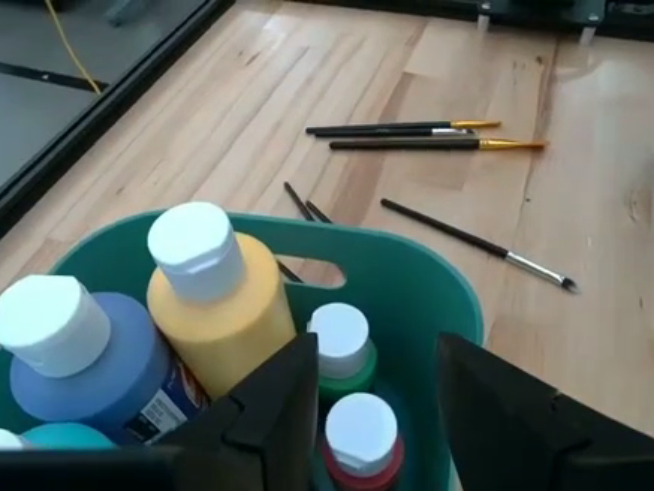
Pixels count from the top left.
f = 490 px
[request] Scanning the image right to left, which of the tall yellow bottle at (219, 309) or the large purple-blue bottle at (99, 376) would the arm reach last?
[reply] The large purple-blue bottle
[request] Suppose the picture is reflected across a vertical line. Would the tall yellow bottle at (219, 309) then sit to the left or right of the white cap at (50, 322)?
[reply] Left
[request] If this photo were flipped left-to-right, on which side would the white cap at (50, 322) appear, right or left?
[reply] Right
